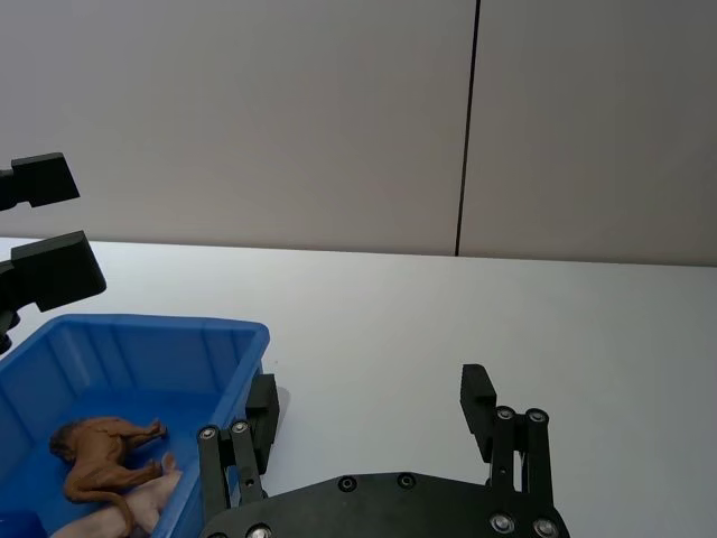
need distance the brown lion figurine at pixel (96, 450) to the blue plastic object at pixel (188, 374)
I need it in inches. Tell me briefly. Just about 3.4 inches.
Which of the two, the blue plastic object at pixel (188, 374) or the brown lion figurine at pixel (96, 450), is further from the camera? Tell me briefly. I think the blue plastic object.
